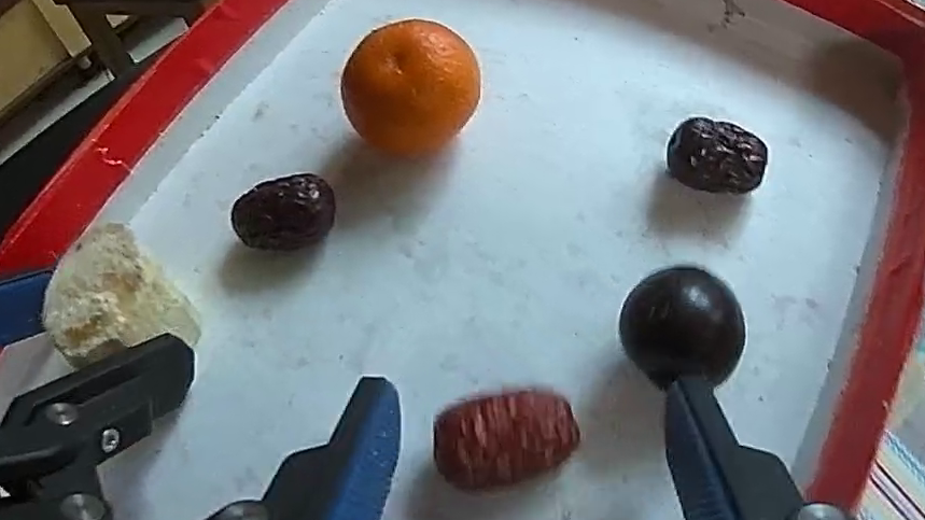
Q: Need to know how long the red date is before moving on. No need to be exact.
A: 3 centimetres
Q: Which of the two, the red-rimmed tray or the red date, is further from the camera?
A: the red-rimmed tray
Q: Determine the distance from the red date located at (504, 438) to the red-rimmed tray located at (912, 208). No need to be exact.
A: 12 centimetres
